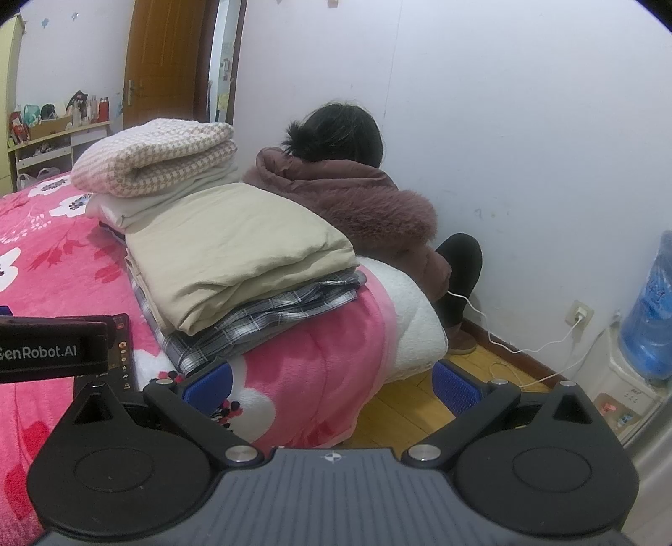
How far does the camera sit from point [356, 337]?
40.6 cm.
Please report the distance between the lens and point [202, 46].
194.1 cm.
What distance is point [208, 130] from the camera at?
43.8 cm.
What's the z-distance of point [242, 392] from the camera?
31.1 cm.
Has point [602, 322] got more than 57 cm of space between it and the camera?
Yep.
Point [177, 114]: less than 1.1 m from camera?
Nope.
